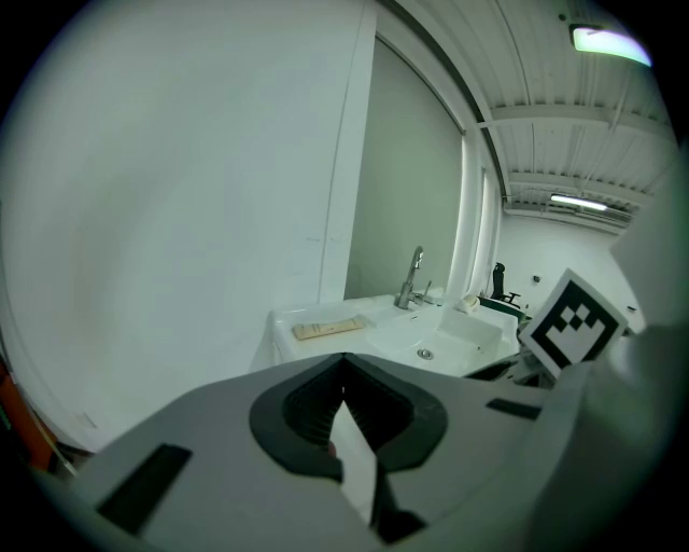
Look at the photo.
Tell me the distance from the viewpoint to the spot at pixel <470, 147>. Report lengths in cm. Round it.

127 centimeters

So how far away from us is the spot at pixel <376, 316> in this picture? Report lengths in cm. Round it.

53 centimeters

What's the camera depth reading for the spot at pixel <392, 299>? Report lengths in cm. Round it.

65 centimeters

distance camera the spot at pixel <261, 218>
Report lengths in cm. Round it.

34 centimeters

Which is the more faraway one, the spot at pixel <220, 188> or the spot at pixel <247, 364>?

the spot at pixel <247, 364>

